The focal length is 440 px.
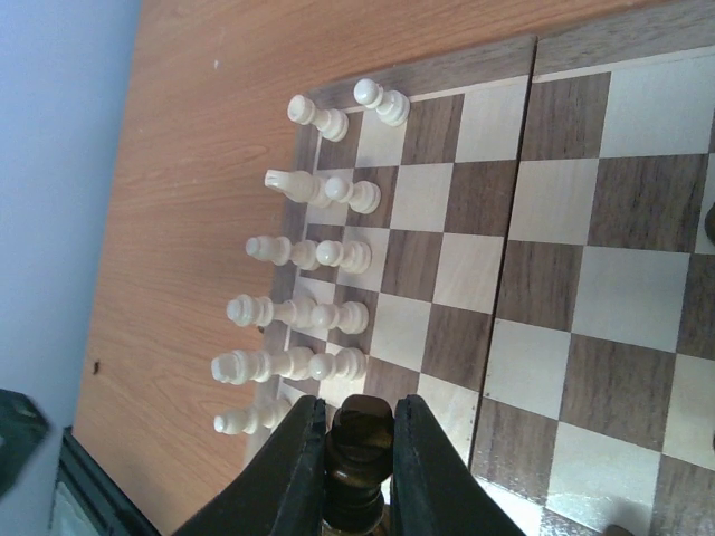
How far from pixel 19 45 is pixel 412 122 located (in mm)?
564

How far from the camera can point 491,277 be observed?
17.2 centimetres

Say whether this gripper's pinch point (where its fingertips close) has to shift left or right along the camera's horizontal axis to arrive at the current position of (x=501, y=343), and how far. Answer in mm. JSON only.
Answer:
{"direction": "right", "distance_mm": 53}

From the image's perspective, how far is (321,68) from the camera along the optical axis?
0.29m

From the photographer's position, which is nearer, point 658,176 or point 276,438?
point 276,438

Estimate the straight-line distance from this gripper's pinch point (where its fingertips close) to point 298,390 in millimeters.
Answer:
151

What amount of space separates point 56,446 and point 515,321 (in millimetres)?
655

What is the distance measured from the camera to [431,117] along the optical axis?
0.20m

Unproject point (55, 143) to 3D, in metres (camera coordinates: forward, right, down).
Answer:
(0.547, -0.382, -0.155)

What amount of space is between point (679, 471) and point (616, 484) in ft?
0.06

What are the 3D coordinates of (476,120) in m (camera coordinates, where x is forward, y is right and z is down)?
(0.184, 0.050, -0.061)

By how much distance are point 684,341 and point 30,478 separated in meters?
0.72

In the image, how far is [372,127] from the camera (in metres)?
0.22

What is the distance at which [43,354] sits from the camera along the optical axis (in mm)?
554

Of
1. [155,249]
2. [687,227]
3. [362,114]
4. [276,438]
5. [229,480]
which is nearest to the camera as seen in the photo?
[276,438]

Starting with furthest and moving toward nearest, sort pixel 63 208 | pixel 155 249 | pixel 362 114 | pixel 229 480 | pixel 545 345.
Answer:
1. pixel 63 208
2. pixel 155 249
3. pixel 229 480
4. pixel 362 114
5. pixel 545 345

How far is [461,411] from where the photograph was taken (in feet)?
0.57

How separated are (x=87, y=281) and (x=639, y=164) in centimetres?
63.7

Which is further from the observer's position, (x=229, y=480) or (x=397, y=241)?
(x=229, y=480)

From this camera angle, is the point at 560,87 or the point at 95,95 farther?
the point at 95,95

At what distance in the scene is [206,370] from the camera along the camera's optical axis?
349 mm

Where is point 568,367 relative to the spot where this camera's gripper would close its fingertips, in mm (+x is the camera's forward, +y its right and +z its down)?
(54, 71, 3)

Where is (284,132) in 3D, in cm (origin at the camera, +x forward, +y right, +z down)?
(31.5, -5.2, -9.6)

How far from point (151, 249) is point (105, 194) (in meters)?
0.22

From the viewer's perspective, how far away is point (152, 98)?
487 mm

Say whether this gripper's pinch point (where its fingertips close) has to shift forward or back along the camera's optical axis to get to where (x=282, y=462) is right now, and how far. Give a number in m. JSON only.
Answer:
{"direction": "back", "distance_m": 0.033}

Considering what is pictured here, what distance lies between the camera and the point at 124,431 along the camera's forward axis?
1.436 feet
